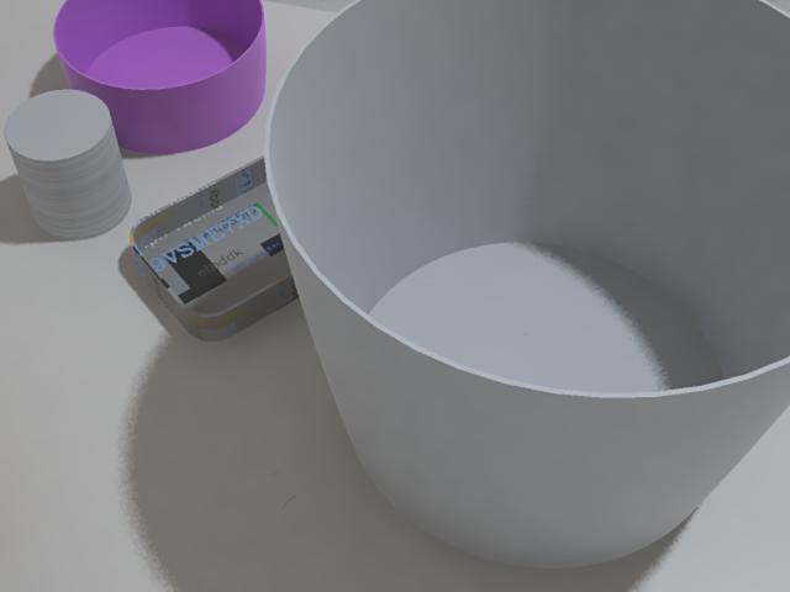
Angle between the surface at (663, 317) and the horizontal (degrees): 0 degrees
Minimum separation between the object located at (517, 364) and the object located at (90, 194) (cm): 13 cm
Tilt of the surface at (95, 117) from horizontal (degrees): 0 degrees
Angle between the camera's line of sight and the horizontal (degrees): 51 degrees
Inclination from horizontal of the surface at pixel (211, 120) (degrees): 85 degrees
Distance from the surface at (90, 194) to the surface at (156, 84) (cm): 12 cm
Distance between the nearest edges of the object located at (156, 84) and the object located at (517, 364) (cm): 13 cm
